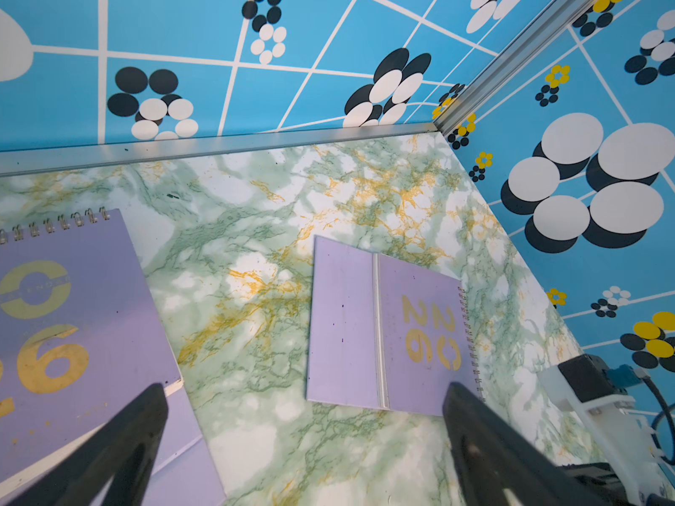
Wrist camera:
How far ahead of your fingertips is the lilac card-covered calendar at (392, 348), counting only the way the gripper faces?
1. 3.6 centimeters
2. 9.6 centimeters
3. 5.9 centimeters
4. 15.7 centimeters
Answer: 4
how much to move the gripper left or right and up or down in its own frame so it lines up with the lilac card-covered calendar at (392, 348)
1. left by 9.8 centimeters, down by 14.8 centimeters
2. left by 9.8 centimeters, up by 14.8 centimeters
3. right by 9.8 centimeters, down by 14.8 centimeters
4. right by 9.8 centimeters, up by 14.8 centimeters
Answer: 3
